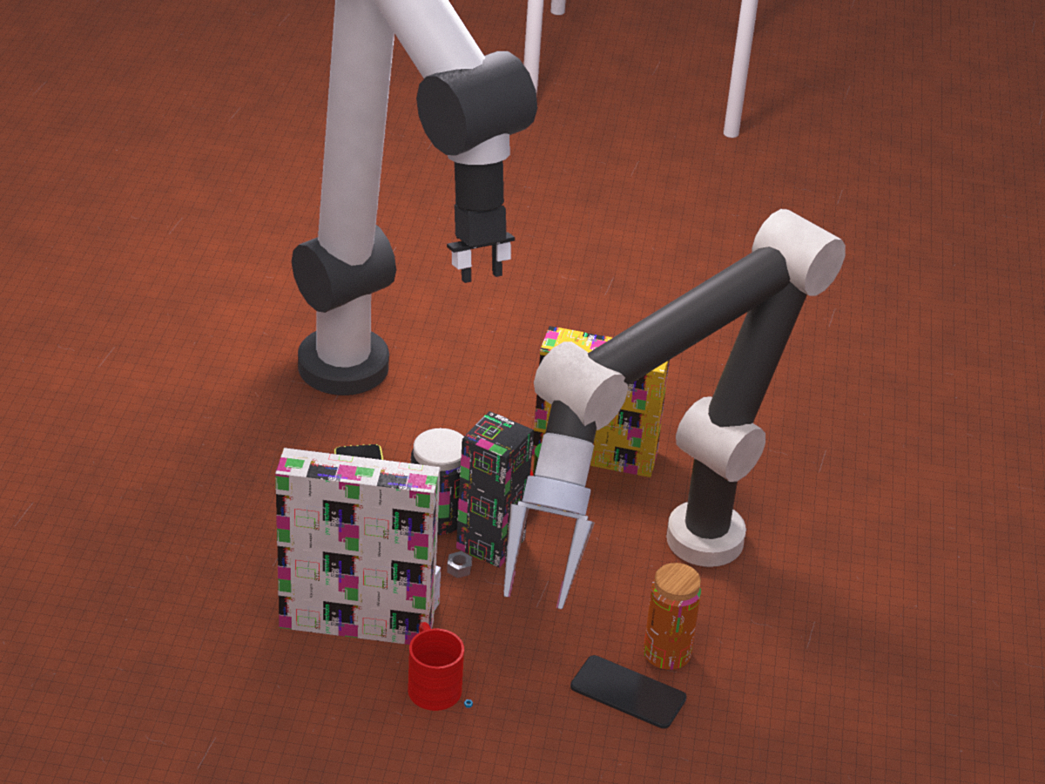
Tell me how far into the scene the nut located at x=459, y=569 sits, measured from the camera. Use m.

2.80

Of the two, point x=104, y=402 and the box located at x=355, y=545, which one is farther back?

point x=104, y=402

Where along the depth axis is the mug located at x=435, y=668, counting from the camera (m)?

2.57

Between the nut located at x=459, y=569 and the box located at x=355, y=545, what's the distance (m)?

0.24

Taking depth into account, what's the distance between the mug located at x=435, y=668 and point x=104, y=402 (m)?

0.79

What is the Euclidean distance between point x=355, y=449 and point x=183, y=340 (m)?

0.38

